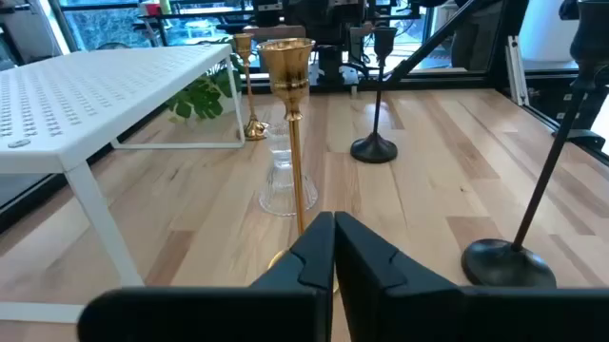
(1) What is the depth gap between the gripper fingertips and the white perforated rack near x=77, y=96, along the approach direction only? A rough figure will do.
Solution: 16 centimetres
(2) What is the depth gap between the gripper fingertips and the gold holder near x=254, y=128, along the approach direction only? A rough figure will do.
Solution: 43 centimetres
(3) My camera shows the white perforated rack near x=77, y=96; should I move up or down in this frame to point straight at it?
Solution: up
(4) how much to nudge the hand left or right for the white perforated rack near x=77, y=96
A rough figure will do.
Solution: left by 20 centimetres
(5) lateral offset of the gold holder near x=254, y=128 from the gripper fingers? A rough figure will do.
Solution: left by 10 centimetres
